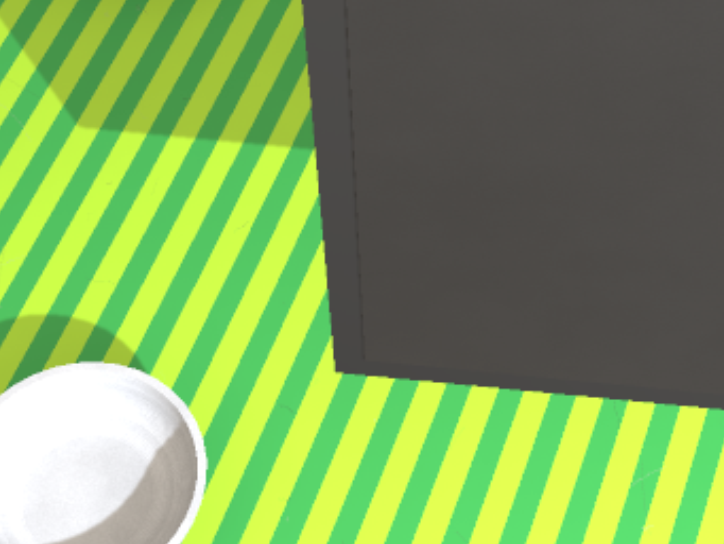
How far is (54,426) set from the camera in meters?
0.555

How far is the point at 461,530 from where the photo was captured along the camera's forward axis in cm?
53.8

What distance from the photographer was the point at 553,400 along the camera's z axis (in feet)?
1.839

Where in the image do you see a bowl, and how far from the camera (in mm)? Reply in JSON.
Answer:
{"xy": [77, 481], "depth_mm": 547}

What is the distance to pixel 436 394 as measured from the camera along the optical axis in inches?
22.17

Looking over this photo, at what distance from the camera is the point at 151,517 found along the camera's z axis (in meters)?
0.539

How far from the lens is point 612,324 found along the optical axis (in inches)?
16.29

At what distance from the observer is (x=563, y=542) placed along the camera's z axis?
0.535 meters

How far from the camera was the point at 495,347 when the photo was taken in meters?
0.434
